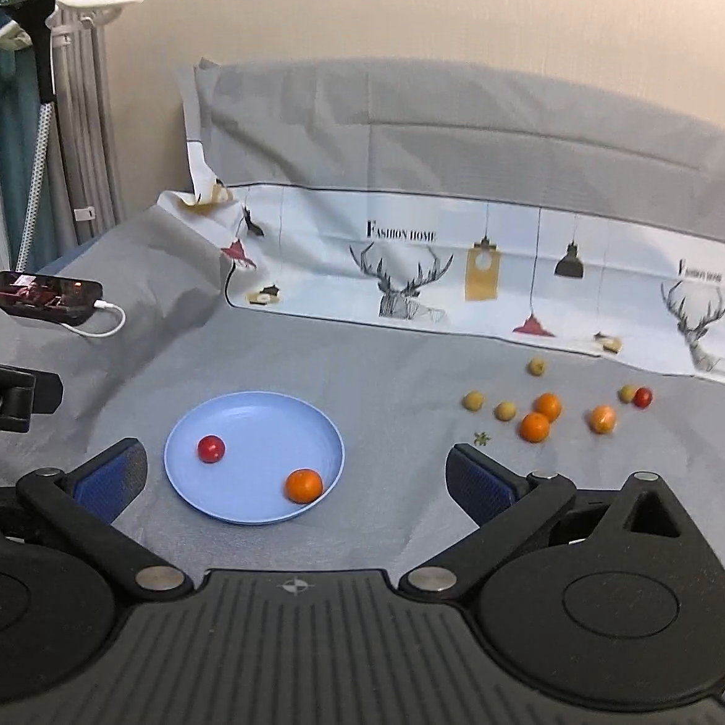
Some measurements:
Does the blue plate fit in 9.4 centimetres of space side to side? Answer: no
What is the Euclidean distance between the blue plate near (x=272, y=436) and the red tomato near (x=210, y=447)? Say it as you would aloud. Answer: eight centimetres
